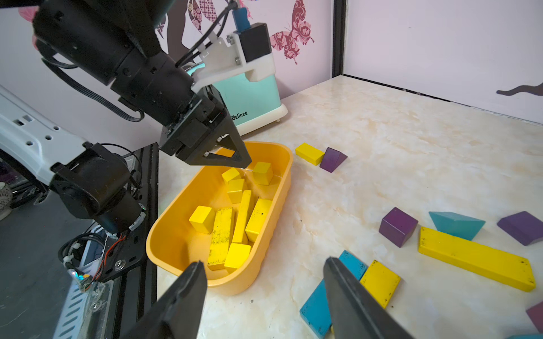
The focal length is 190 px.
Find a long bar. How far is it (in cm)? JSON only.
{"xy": [476, 260], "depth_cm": 20.9}
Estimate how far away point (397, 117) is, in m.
0.456
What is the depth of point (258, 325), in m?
0.218
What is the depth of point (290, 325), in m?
0.213
